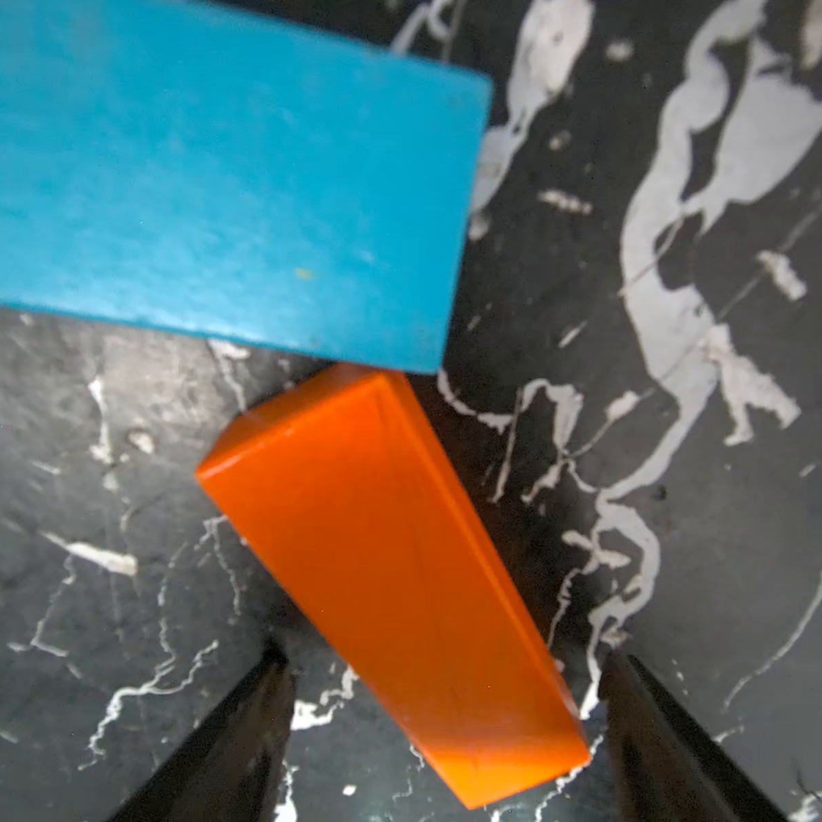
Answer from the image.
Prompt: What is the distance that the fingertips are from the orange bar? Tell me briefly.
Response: 0.058 m from the fingertips.

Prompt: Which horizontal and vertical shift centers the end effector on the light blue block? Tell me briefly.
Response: Move the gripper 0.027 m left and 0.088 m up.

